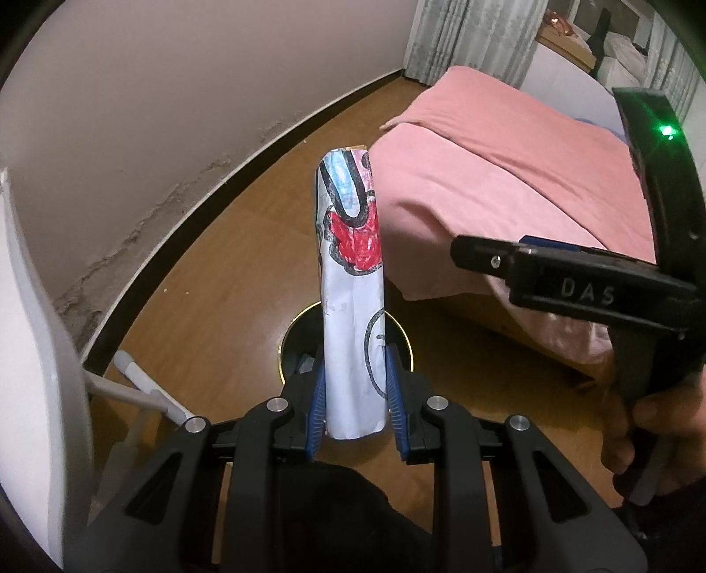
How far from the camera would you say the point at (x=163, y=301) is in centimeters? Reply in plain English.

Close to 72.6 cm.

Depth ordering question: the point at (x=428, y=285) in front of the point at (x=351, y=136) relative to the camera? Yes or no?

yes

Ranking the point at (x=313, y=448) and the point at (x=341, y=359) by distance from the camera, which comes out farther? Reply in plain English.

Probably the point at (x=341, y=359).

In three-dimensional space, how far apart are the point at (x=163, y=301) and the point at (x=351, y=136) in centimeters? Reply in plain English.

Somewhere around 121.5 cm.

